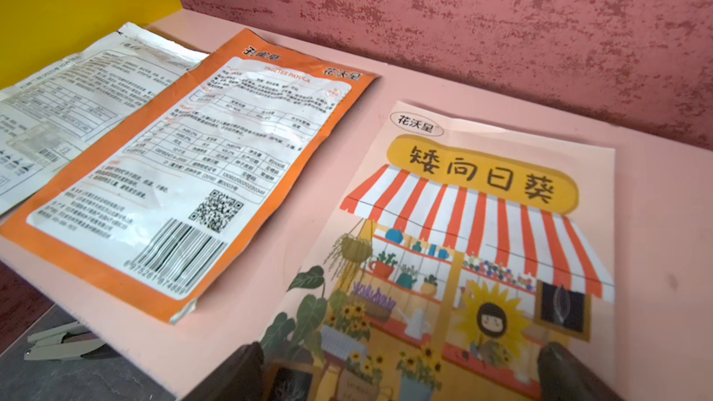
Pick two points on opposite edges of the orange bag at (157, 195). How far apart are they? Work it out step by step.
True size ≈ 16.7 cm
Endpoints: (86, 280), (281, 47)
Size in pixels = √((281 - 86)² + (280 - 47)²) = 304 px
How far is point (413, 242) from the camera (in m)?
0.126
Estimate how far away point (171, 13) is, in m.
0.267
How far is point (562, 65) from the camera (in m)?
0.304
